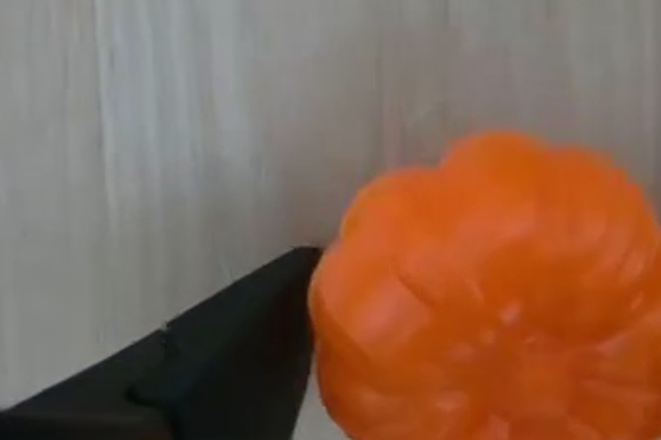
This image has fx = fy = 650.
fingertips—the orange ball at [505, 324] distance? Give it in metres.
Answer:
0.037 m.
